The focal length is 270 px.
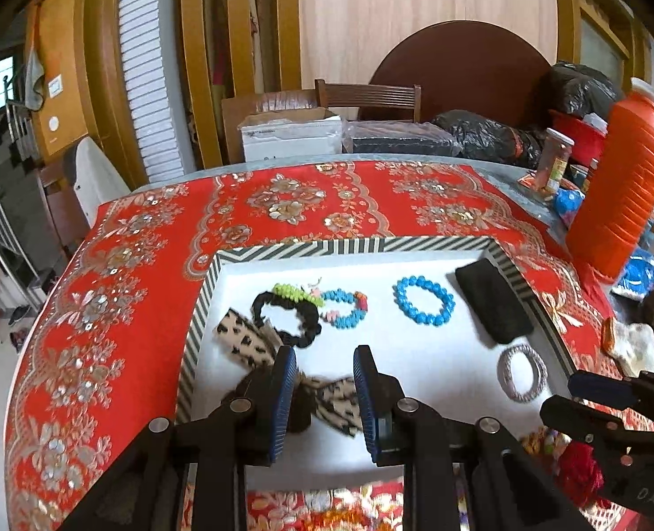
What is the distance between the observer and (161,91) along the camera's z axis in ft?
2.467

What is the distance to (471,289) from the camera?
259 mm

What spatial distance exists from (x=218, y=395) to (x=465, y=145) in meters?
0.898

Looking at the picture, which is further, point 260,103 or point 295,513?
point 260,103

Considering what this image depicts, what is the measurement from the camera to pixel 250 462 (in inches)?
2.42

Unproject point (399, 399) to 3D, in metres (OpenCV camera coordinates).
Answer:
(0.024, 0.043, 0.078)

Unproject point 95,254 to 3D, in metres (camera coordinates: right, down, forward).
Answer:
(-0.409, -0.029, 0.353)

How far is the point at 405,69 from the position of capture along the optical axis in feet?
2.908

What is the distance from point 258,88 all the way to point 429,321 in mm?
1104

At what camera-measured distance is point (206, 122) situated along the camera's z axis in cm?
89.2

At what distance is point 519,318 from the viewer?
0.211m

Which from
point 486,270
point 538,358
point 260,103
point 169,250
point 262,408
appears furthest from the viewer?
point 260,103

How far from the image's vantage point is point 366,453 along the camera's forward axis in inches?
6.32

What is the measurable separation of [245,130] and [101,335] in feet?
1.854

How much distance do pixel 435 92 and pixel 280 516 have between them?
1312 mm

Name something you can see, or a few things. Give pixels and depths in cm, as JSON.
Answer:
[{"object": "striped tray", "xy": [357, 246], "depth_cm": 29.1}]

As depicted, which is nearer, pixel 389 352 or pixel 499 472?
pixel 499 472

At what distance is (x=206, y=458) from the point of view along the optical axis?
0.052m
